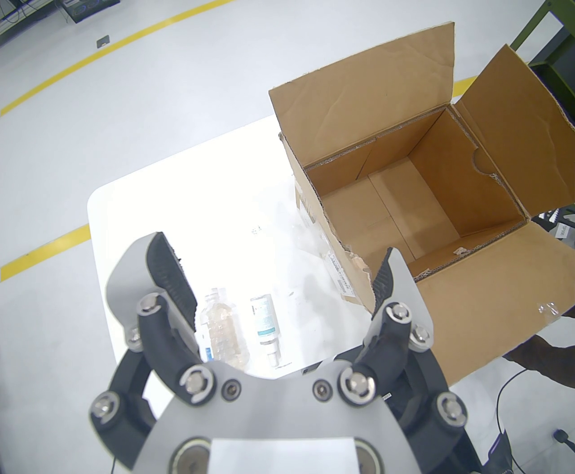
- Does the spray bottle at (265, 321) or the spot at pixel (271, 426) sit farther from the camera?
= spray bottle at (265, 321)
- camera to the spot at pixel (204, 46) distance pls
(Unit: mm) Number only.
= 1302
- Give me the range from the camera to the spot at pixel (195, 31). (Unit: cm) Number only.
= 133
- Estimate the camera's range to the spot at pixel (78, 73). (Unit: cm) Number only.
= 131
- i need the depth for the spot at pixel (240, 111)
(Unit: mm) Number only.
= 1207
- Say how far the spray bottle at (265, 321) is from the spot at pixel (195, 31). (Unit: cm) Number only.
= 186
